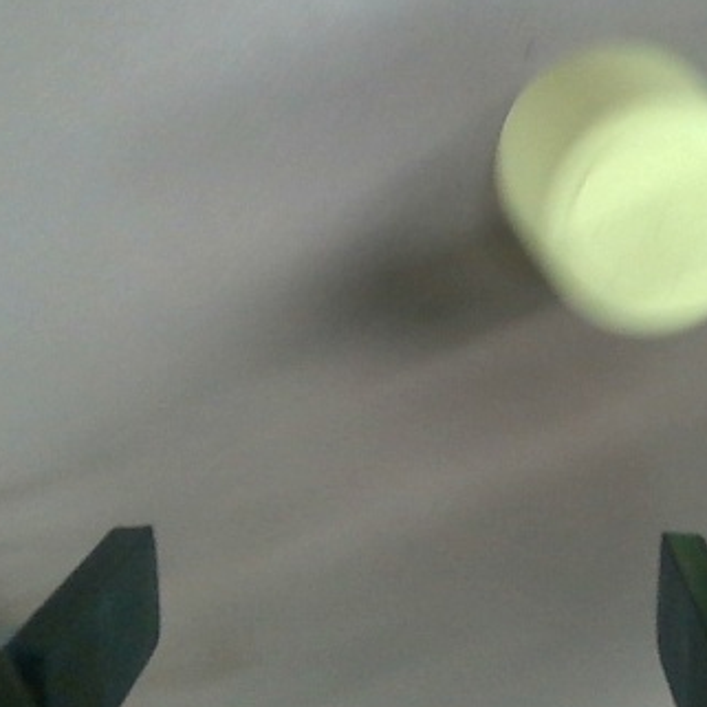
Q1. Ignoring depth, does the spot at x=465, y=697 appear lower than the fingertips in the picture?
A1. Yes.

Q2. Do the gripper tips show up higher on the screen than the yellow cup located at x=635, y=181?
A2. No.

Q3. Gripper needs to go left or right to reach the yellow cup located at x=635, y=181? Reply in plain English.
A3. Relative to the gripper, the yellow cup located at x=635, y=181 is on the right.

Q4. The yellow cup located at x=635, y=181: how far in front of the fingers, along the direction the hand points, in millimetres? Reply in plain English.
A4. The forward offset of the yellow cup located at x=635, y=181 from the gripper's fingertips along the gripper's pointing direction is 45 mm.

